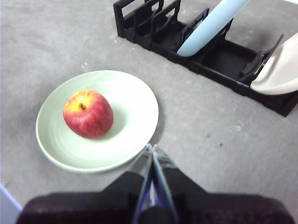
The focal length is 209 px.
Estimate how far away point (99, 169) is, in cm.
29.8
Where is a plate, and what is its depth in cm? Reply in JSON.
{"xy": [130, 107], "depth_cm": 38.9}
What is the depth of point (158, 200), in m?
0.10
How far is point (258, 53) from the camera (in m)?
0.40
